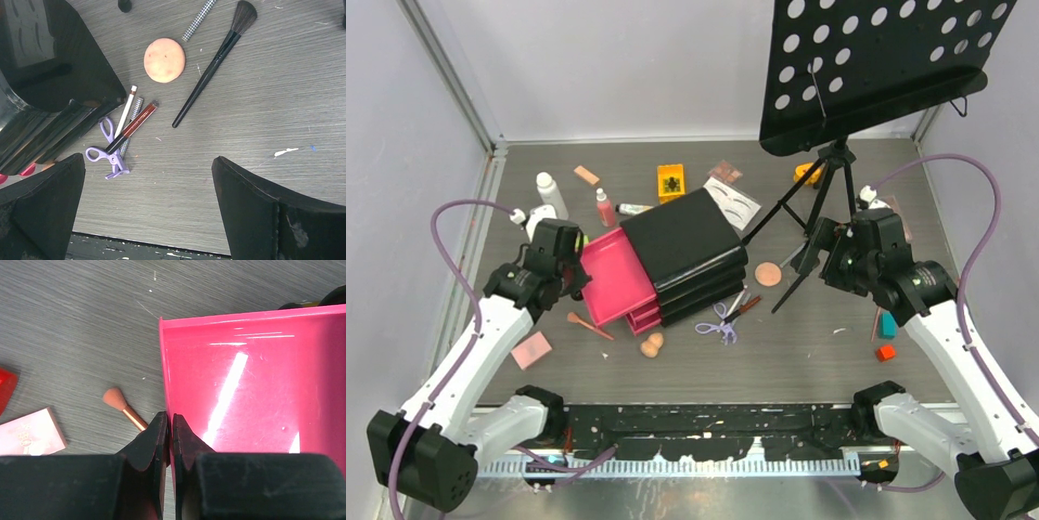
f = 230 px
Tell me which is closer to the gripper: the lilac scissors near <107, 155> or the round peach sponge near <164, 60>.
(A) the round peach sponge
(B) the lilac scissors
(A)

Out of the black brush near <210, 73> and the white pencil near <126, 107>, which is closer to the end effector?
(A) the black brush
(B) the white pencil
(A)

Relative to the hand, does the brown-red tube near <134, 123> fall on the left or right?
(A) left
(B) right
(A)

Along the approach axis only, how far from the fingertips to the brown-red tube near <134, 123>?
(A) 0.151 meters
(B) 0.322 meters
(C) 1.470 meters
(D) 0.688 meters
(A)

